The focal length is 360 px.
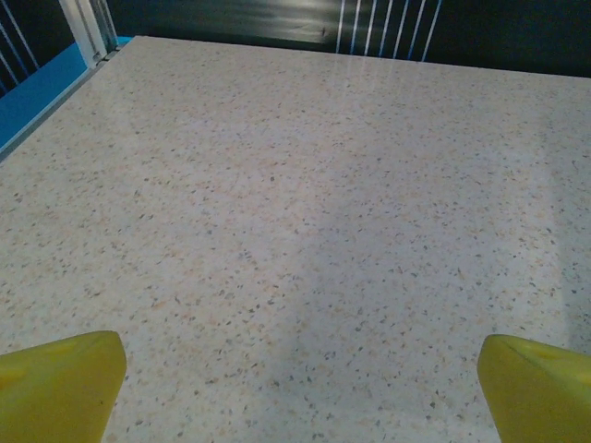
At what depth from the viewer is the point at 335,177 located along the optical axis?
0.294 metres

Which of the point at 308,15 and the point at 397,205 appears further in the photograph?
the point at 308,15

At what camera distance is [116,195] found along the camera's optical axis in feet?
0.894

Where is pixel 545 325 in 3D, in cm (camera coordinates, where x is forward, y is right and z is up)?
(21.2, 14.9, -6.2)

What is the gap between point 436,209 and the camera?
0.274 m

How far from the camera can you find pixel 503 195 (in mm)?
288

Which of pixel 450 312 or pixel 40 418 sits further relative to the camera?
pixel 450 312

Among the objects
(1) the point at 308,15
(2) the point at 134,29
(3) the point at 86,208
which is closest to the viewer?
(3) the point at 86,208

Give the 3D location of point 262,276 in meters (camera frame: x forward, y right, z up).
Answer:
(0.229, -0.021, -0.035)

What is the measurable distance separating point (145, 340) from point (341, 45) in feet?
1.375

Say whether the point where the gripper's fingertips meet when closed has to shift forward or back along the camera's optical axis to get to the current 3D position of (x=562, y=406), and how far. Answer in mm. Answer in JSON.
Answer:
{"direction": "back", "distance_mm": 27}

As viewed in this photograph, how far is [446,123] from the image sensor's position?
1.168 ft

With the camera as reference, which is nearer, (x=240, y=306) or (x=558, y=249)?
(x=240, y=306)

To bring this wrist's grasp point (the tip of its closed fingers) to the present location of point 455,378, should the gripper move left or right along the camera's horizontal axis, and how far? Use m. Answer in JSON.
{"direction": "right", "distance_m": 0.084}

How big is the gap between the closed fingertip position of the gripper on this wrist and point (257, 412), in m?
0.104

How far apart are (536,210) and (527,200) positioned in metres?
0.012

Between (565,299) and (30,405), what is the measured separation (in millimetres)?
271

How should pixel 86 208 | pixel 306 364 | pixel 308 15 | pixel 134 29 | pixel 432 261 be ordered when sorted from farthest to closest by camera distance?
pixel 134 29 > pixel 308 15 > pixel 86 208 > pixel 432 261 > pixel 306 364

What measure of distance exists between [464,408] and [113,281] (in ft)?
0.694

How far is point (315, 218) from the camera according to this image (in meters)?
0.263

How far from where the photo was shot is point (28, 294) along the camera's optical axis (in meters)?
0.213

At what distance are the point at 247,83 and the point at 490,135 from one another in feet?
0.840

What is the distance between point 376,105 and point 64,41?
40.1 centimetres

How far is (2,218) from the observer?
253 millimetres

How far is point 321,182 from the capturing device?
290 mm

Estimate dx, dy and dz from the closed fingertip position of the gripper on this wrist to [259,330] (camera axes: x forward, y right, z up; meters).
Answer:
(0.111, -0.022, -0.028)

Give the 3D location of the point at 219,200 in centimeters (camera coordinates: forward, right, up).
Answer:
(27.2, -5.8, 1.5)
